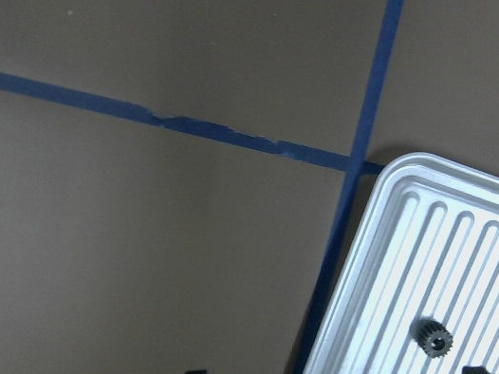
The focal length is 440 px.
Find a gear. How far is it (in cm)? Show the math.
Location: (434, 338)
Edge pixels: (421, 348), (444, 328)
Size in the image = sqrt((444 - 421)^2 + (348 - 328)^2) = 30 px
Actual size ≈ 2.0 cm
Distance from the camera = focal length * actual size / size in the image = 440 * 2.0 / 30 = 29.3 cm
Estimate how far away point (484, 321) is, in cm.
30.1
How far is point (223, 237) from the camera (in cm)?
28.1
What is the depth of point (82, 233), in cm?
27.5
